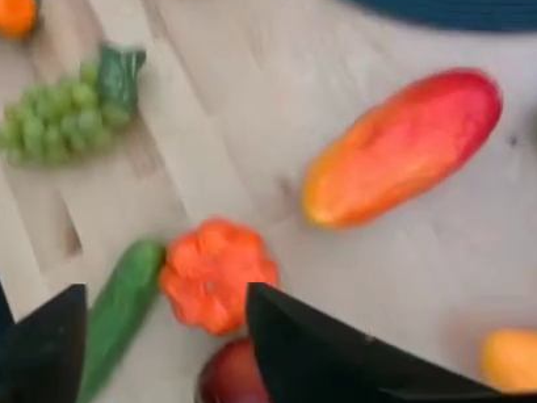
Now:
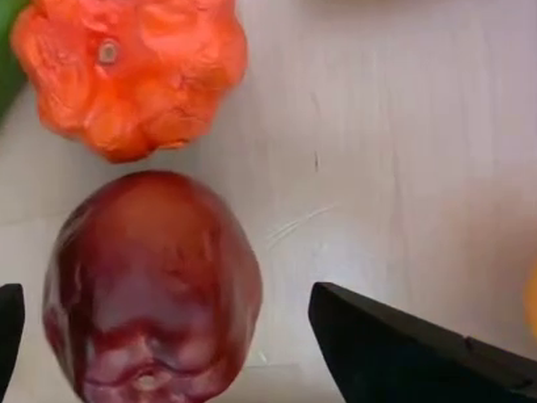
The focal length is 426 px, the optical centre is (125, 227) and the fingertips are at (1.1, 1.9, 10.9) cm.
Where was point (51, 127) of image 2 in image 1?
[185, 324]
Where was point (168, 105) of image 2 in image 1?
[241, 305]
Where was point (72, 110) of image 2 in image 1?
[195, 315]
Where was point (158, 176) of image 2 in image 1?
[245, 341]
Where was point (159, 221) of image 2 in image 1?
[251, 365]
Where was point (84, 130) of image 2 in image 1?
[203, 324]
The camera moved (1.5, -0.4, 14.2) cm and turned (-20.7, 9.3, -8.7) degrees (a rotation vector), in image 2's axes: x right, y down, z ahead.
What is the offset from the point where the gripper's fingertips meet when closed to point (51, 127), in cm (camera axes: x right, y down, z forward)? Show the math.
Match in image 1: (185, 324)
Lens distortion: small
With the camera's turn undone = (185, 324) rotated by (20.7, -9.3, 8.7) degrees = (111, 171)
Parallax in x = 111 - 51 = 60 px
Pixels from centre = 111 - 125 = -14 px
Depth = (focal length × move right - pixels from centre × move ahead) / parallax = (426 × 1.5 - (-14) × 14.2) / 60 = (639 - (-198.8)) / 60 = 837.8 / 60 = 14.0 cm
Right of the camera = (x - centre x) × depth / focal length = (51 - 125) × 14.0 / 426 = -2.4 cm
Down from the camera = (y - centre y) × depth / focal length = (127 - 227) × 14.0 / 426 = -3.3 cm
From the fingertips = (right, down, depth) - fingertips = (-2.4, -3.3, 14.0) - (1.1, 1.9, 10.9) = (-3.5, -5.2, 3.1) cm
Is that point where the fingertips would close? no
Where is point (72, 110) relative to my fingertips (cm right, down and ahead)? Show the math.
Match in image 1: (195, 315)
Lens distortion: small
With the camera's turn undone = (195, 315) rotated by (20.7, -9.3, 8.7) degrees = (122, 164)
Parallax in y = 164 - 110 = 54 px
Pixels from centre = 164 - 227 = -63 px
Depth = (focal length × move down - pixels from centre × move ahead) / parallax = (426 × (-0.4) - (-63) × 14.2) / 54 = (-170.4 - (-894.6)) / 54 = 724.2 / 54 = 13.4 cm
Right of the camera = (x - centre x) × depth / focal length = (72 - 125) × 13.4 / 426 = -1.7 cm
Down from the camera = (y - centre y) × depth / focal length = (110 - 227) × 13.4 / 426 = -3.7 cm
From the fingertips = (right, down, depth) - fingertips = (-1.7, -3.7, 13.4) - (1.1, 1.9, 10.9) = (-2.8, -5.6, 2.5) cm
Is that point where the fingertips would close? no
